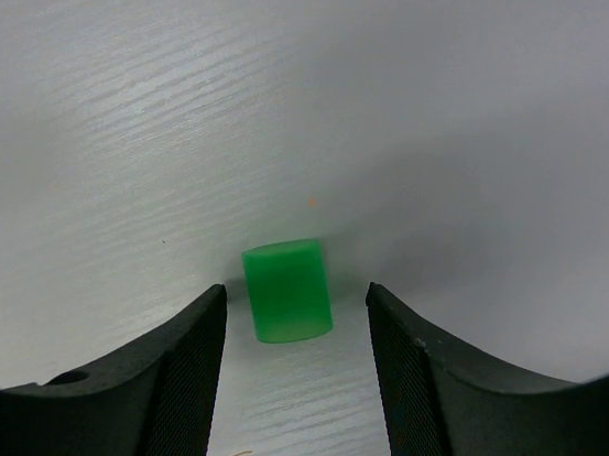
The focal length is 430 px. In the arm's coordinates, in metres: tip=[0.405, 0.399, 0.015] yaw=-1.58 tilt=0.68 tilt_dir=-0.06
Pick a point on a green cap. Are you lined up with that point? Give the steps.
Green cap: at (286, 291)
Going straight down, the gripper lands at: (295, 298)
Offset right in the image ≈ -0.003 m
Offset up in the image ≈ 0.005 m
Image right, in the arm's axes = (cos(yaw), sin(yaw)) = (cos(-1.58), sin(-1.58)) = (-0.009, -1.000)
Image up, in the arm's axes = (-sin(yaw), cos(yaw)) = (1.000, -0.009)
Move = offset right × image right + offset up × image up = -0.003 × (-0.009, -1.000) + 0.005 × (1.000, -0.009) = (0.005, 0.003) m
Target = tip + move = (0.405, 0.399) + (0.005, 0.003) = (0.410, 0.402) m
Length of the move = √(0.005² + 0.003²) = 0.006 m
Lined up (within 0.02 m)? 0.006 < 0.02, so yes
